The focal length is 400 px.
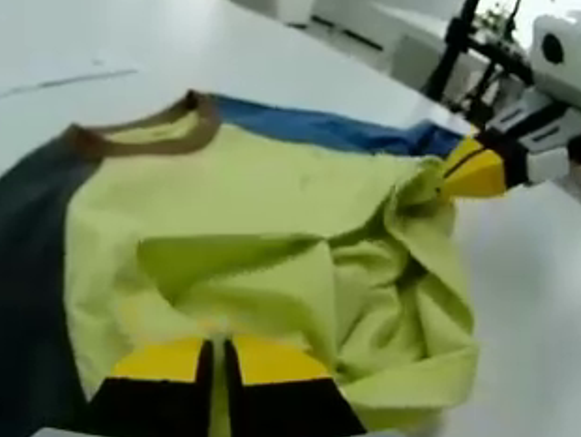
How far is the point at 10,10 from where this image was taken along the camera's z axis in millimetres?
433

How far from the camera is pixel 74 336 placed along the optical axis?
0.155 m

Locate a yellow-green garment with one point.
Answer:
(257,237)

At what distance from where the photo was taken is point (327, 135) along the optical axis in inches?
14.69

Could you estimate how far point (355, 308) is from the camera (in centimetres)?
21.3

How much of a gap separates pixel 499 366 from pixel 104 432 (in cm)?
24.4

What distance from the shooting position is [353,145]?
37.7cm

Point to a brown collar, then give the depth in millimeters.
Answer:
[145, 128], 300 millimeters

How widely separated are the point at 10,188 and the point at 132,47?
11.75 inches

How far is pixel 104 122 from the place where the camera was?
291mm

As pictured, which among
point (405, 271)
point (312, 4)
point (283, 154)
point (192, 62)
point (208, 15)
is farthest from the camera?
point (312, 4)

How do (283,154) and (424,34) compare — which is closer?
(283,154)

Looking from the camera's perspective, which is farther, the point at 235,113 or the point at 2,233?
the point at 235,113

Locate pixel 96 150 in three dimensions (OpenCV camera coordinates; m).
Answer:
(-0.136, -0.047, 0.255)

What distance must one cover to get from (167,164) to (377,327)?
177 millimetres

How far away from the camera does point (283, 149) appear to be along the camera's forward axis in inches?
13.15

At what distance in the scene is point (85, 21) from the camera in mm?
460

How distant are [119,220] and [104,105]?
6.17 inches

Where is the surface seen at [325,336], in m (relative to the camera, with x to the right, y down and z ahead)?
(0.018, 0.055, 0.181)
